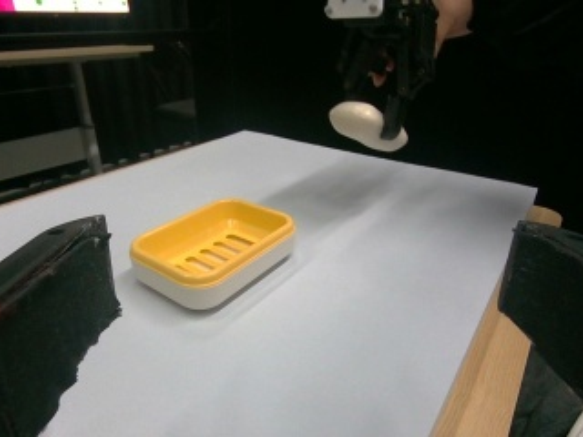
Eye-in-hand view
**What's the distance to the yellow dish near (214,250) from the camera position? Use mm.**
Around 361 millimeters.

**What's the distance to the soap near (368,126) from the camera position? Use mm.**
Around 377 millimeters.

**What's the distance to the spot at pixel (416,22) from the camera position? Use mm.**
Around 352 millimeters.

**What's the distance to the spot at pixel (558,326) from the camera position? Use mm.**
Around 79 millimeters.

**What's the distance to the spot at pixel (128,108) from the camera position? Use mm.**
Around 2333 millimeters.

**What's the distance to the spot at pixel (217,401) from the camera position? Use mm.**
Around 228 millimeters.

